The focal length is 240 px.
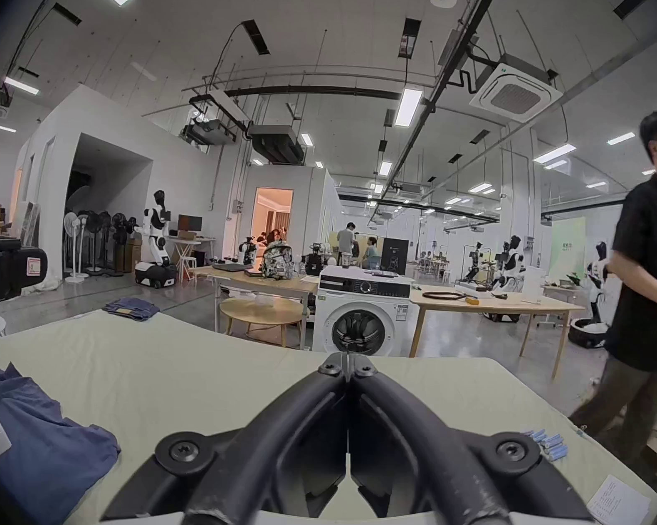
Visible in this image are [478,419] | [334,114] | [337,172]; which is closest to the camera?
[478,419]

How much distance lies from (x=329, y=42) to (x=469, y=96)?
362.7cm

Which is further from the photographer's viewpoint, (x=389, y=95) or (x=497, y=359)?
(x=389, y=95)

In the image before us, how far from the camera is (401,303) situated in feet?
4.65

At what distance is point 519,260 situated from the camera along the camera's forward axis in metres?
3.18

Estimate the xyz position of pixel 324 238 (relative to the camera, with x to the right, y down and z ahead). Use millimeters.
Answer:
(-114, -746, 7362)

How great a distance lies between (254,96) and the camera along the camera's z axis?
5175 mm

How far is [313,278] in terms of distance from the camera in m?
1.82

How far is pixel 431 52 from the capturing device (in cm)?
321.3

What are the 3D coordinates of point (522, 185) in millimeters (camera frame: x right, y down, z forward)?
(5305, -2078, 4806)

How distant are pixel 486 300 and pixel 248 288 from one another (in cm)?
178.2

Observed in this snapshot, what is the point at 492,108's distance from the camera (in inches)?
91.07

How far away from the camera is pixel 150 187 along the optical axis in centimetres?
392.5

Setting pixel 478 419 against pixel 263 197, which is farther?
pixel 263 197

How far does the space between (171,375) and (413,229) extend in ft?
26.58

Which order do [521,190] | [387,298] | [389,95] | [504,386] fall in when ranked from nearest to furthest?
[504,386] < [387,298] < [389,95] < [521,190]

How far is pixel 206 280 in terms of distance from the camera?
4.37m

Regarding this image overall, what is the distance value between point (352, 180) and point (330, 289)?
7876mm

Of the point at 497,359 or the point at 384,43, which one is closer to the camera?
the point at 497,359

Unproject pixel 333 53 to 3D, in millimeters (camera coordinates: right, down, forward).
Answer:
(1, -4516, 3787)

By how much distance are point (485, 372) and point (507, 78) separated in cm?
309.3

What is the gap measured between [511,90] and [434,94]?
1.38 m

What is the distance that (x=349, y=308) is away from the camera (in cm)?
145.4
